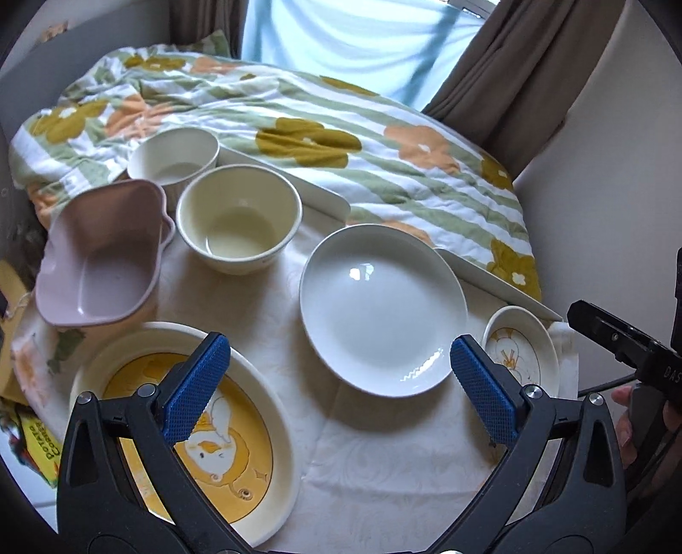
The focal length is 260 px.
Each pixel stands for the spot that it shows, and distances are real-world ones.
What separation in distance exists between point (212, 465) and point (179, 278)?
0.566 feet

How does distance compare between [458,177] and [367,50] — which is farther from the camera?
[367,50]

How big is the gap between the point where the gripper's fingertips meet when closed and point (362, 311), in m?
0.129

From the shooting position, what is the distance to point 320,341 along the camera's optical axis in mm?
228

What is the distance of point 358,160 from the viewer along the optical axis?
679mm

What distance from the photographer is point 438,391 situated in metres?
0.232

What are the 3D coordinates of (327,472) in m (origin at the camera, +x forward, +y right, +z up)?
(0.165, -0.012, -0.174)

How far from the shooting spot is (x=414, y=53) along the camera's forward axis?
37.85 inches

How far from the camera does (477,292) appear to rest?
308 mm

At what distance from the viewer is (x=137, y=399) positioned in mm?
55

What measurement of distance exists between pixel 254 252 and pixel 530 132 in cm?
131.3

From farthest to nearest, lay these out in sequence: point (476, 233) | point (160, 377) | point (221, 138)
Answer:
point (476, 233)
point (221, 138)
point (160, 377)

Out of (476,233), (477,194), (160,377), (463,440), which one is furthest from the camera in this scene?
(477,194)

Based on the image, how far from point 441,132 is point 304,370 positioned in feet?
3.293

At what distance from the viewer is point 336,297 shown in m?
0.258

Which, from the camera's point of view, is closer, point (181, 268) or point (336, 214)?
point (181, 268)

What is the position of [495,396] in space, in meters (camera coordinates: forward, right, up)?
(0.066, 0.050, -0.044)

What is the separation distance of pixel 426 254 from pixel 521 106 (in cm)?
117.1

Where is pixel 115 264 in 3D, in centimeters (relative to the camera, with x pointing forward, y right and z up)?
(19.8, -23.6, -0.3)

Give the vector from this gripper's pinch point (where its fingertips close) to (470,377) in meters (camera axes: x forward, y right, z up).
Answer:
(-0.046, 0.049, -0.009)

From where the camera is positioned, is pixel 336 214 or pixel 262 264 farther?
pixel 336 214

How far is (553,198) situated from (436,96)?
2.301 ft

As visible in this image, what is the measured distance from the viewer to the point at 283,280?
251 mm

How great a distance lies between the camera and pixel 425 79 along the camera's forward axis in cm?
106.1

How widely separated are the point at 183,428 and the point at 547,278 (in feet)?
3.440

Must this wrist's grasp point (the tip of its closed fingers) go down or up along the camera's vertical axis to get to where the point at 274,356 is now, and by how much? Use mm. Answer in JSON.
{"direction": "down", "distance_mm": 46}

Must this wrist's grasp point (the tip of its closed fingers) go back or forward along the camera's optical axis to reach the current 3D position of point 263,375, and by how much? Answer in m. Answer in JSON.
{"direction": "forward", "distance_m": 0.067}
